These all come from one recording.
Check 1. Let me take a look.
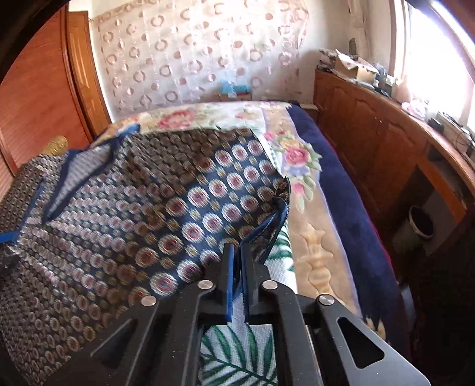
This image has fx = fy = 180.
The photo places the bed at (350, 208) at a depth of 20 inches.
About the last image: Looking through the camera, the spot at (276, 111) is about 41 inches away.
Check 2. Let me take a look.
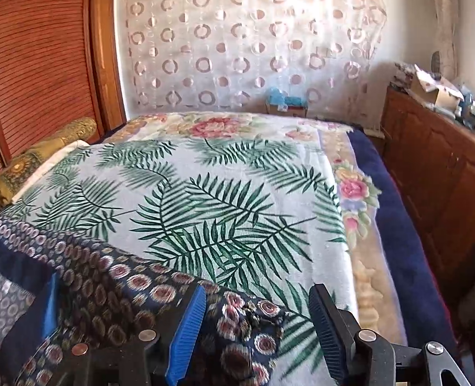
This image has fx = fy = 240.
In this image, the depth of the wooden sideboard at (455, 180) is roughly 33 inches.
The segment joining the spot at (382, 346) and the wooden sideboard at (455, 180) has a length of 50 inches.
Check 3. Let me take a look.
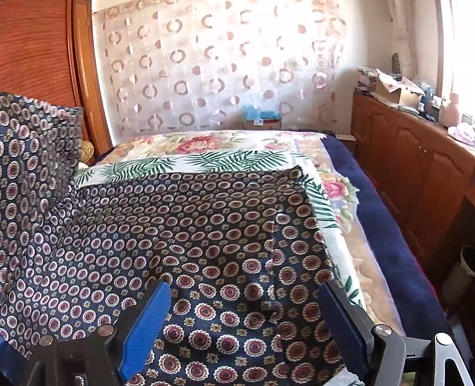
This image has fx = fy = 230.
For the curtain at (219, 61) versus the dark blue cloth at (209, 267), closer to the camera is the dark blue cloth.
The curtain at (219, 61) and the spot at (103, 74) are 47 inches apart.
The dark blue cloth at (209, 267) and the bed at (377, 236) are 23 inches apart.
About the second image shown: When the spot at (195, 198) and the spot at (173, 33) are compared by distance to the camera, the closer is the spot at (195, 198).
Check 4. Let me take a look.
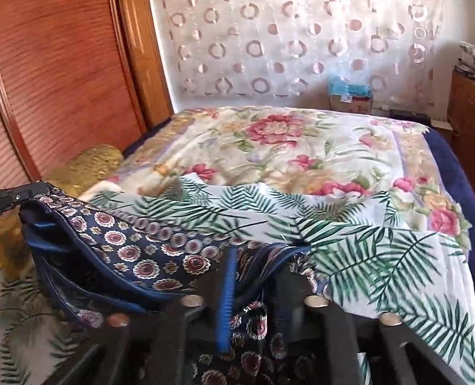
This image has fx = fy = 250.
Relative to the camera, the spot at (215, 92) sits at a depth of 79 inches.
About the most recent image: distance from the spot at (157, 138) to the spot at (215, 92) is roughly 44 inches
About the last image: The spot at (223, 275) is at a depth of 4 inches.
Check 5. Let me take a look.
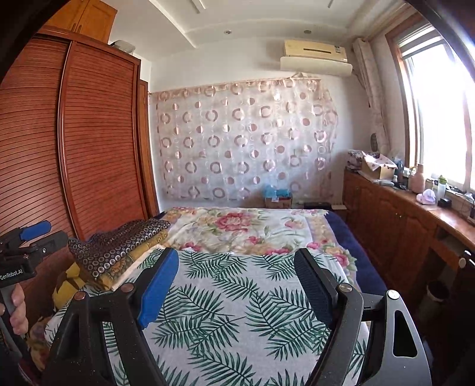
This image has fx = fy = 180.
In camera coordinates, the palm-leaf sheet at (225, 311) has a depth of 11 inches.
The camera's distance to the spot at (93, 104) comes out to 27 inches.
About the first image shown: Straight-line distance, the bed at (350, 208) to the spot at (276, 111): 32 inches.
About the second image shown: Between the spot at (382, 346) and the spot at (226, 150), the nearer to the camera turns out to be the spot at (382, 346).
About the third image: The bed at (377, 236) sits 23 inches from the camera.
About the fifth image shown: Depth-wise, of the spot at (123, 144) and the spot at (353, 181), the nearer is the spot at (123, 144).
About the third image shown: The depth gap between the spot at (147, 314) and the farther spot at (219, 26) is 61 inches.
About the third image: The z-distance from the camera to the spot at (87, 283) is 8 inches.
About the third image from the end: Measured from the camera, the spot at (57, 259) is 9 inches away.
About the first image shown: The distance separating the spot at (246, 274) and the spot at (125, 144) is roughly 10 inches.
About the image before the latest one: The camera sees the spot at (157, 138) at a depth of 42 inches.
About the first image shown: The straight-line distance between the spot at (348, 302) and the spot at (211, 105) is 52 inches.
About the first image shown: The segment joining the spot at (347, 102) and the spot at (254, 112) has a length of 31 inches.
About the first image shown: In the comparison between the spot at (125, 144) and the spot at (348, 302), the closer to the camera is the spot at (125, 144).
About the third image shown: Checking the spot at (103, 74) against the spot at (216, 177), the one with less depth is the spot at (216, 177).
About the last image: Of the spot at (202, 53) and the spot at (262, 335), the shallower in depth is the spot at (262, 335).
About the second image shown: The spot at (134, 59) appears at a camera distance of 75 inches.
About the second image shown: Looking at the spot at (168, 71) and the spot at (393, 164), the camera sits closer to the spot at (393, 164).
